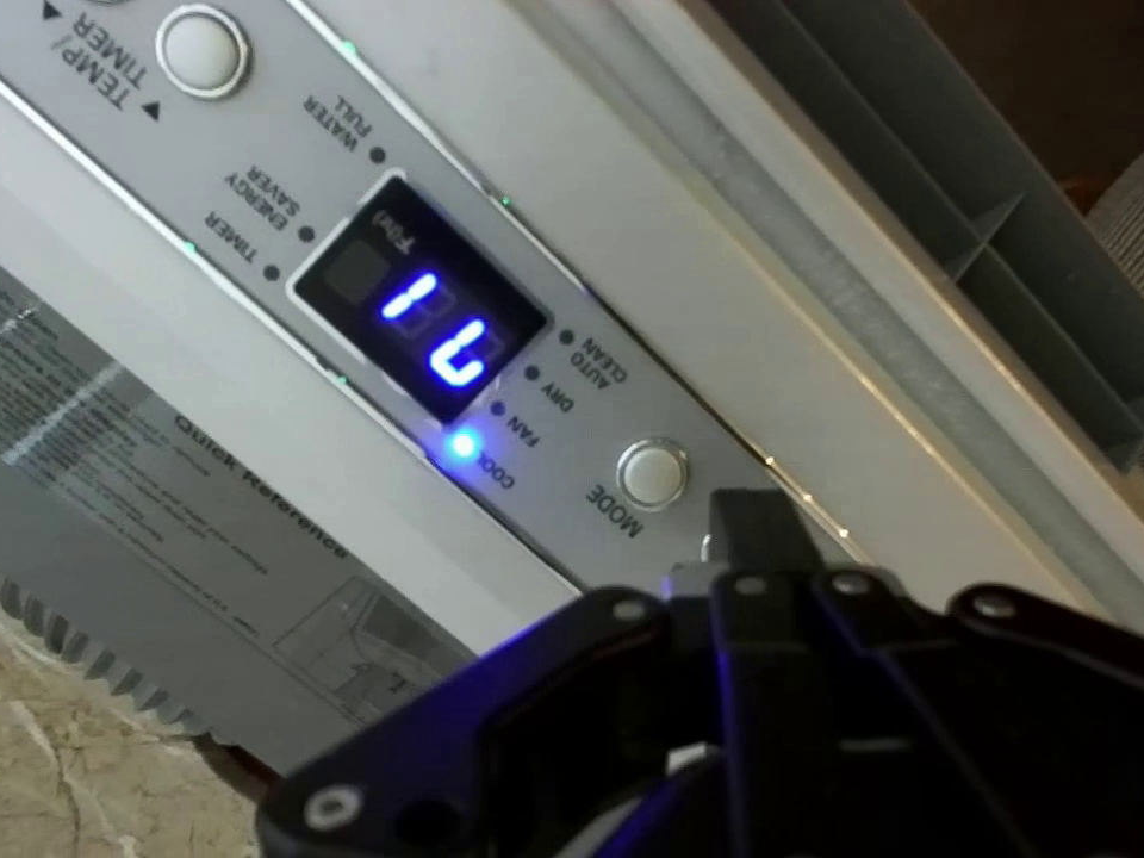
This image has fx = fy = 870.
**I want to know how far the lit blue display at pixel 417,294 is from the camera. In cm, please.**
roughly 16.8 cm

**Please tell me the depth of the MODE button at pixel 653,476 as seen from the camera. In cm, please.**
roughly 17.9 cm

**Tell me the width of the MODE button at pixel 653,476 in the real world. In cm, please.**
roughly 1.5 cm

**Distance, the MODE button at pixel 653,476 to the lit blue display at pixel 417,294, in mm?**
roughly 59 mm

